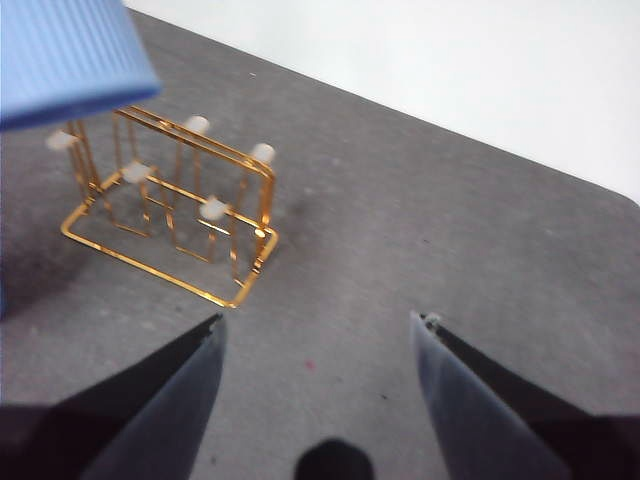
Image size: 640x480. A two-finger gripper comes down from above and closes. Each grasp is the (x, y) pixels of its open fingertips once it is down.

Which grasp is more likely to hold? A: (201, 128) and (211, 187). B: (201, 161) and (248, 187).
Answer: A

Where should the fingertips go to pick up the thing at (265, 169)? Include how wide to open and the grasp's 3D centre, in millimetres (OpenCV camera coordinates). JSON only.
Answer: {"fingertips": [[205, 181], [226, 163]], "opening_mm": 34, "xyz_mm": [-114, -68, 460]}

